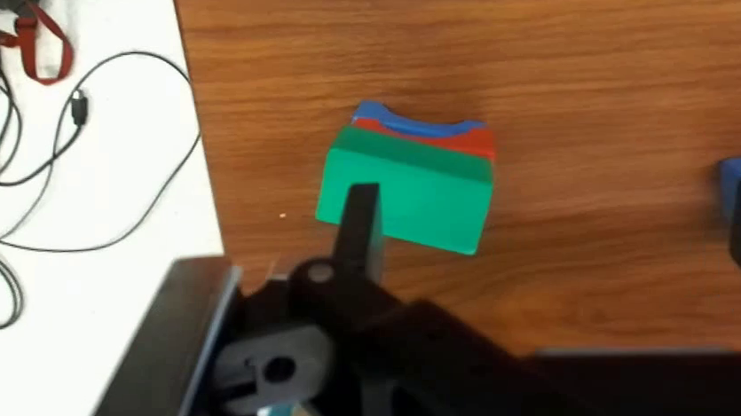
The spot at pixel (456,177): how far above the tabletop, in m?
Approximately 0.083 m
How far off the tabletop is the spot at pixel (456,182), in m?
Approximately 0.083 m
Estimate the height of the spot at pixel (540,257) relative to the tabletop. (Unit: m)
Approximately 0.000 m
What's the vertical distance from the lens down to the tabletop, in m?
Approximately 0.295 m
